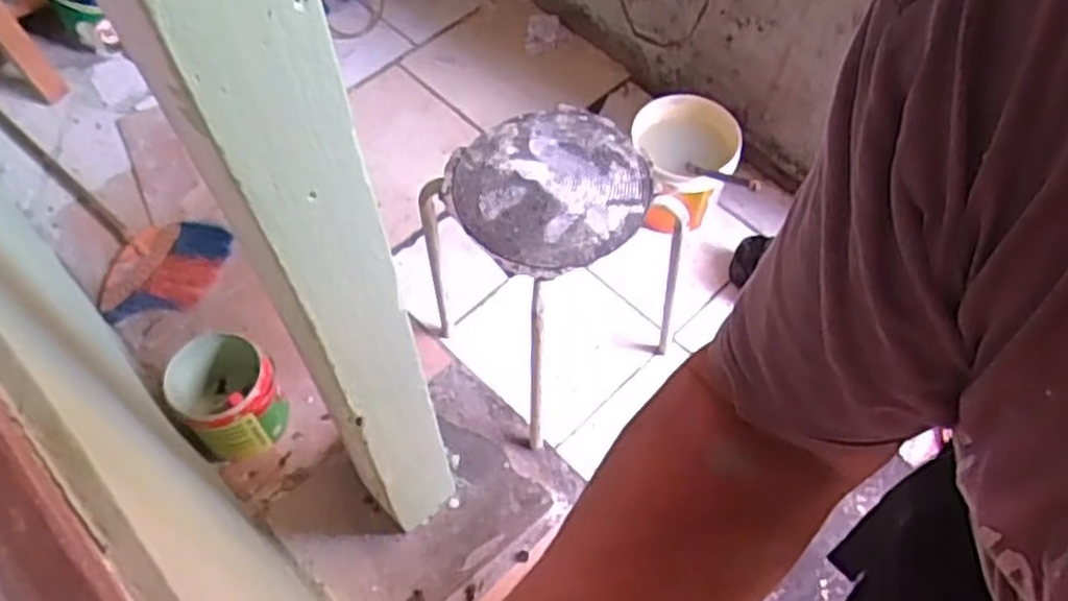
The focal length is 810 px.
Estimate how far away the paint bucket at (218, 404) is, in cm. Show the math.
Endpoints: (182, 346), (277, 443)
Real span ≈ 21.9 cm
Span in the image = √((277 - 182)² + (443 - 346)²) = 136 px
Distance from the camera = focal length × real span / span in the image = 810 × 21.9 / 136 = 130.4 cm
